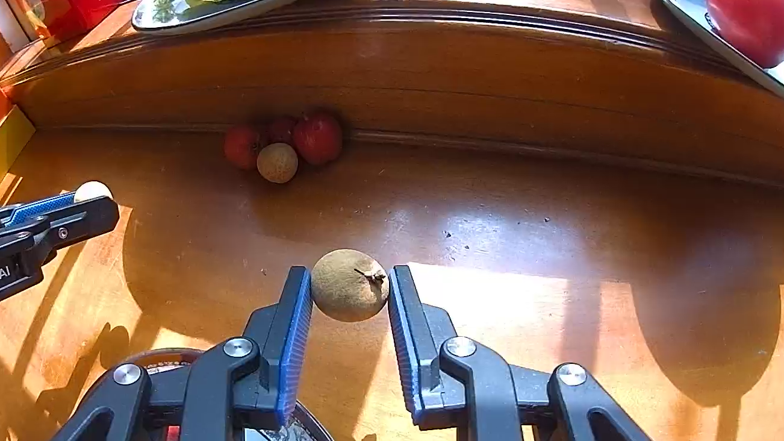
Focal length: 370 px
In a nearest-first ordering of the red fruit seen at <319, 132> and the small brown fruit seen at <349, 284> by distance from the camera, would placing the small brown fruit seen at <349, 284> first be wrong or correct?
correct
If the only one of the red fruit seen at <319, 132> and the small brown fruit seen at <349, 284> left unmoved is the one nearest the lens, is the small brown fruit seen at <349, 284> left unmoved?
yes
Reading the picture as a north-up map, is the small brown fruit seen at <349, 284> further south than the red fruit seen at <319, 132>?
yes
To drag a selection box from the center of the small brown fruit seen at <349, 284> to the center of the red fruit seen at <319, 132> in top-origin pixel coordinates, would the y displacement be negative or positive?
negative
